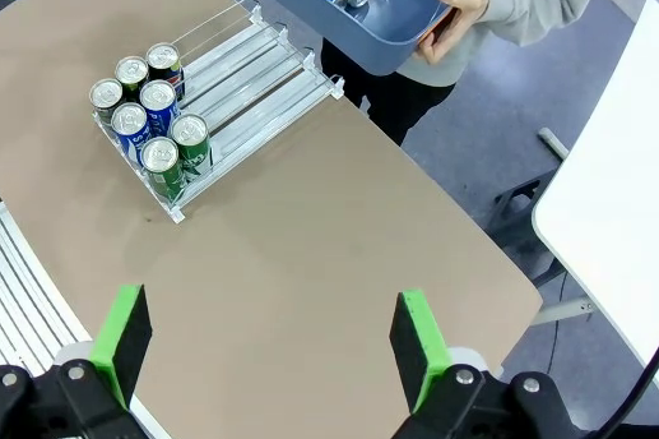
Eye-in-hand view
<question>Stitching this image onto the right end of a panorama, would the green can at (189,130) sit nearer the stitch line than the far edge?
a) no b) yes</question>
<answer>b</answer>
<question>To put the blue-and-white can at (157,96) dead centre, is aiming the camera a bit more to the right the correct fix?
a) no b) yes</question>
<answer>a</answer>
